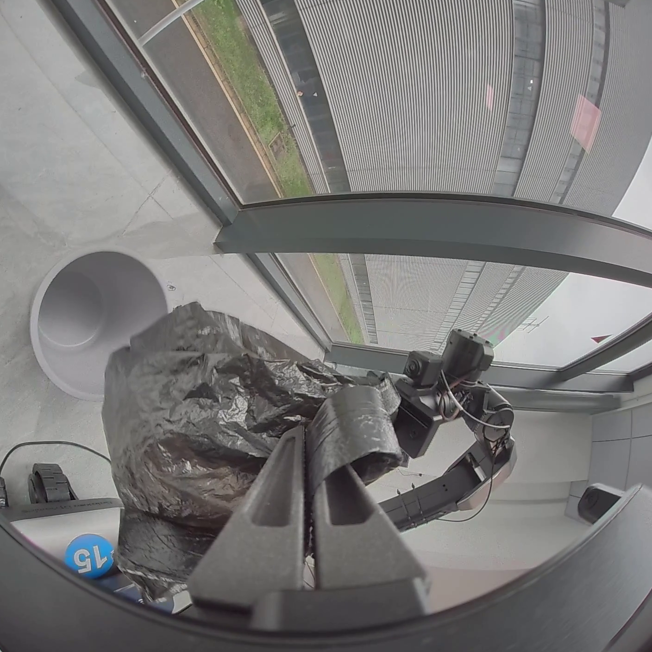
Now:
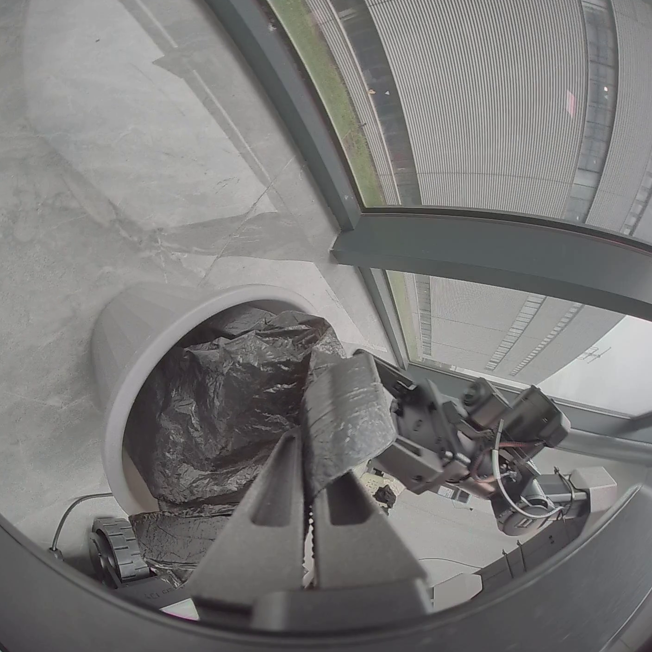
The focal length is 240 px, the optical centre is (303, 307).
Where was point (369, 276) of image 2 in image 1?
[258, 261]
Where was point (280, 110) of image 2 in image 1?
[156, 137]
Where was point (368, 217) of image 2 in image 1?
[247, 212]
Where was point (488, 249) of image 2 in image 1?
[330, 223]
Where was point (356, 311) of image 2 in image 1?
[252, 294]
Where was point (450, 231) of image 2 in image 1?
[302, 214]
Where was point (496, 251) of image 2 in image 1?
[336, 224]
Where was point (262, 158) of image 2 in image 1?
[141, 176]
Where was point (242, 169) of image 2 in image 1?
[125, 187]
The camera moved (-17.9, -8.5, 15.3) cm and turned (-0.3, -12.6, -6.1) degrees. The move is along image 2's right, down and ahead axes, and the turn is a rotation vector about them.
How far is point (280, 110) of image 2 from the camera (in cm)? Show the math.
Same point in image 1: (156, 137)
Lens distortion: too large to triangulate
Estimated depth ~ 40.4 cm
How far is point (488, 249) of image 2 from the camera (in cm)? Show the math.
Same point in image 1: (330, 223)
Lens distortion: too large to triangulate
Estimated depth ~ 44.3 cm
